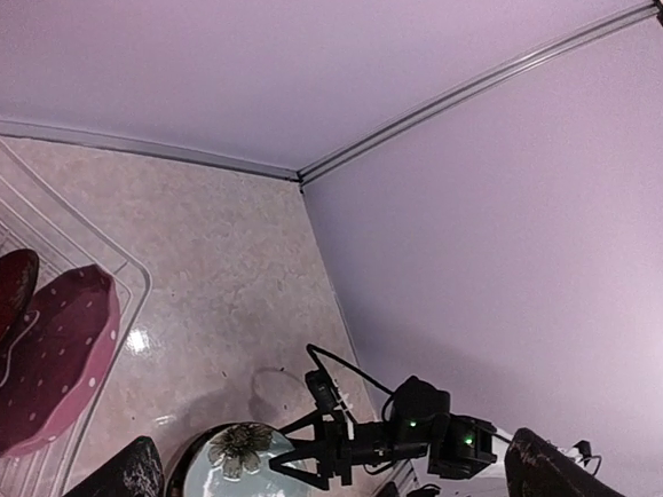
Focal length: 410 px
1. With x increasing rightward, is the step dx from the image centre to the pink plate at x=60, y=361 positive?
no
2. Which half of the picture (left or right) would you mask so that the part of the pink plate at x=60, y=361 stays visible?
right
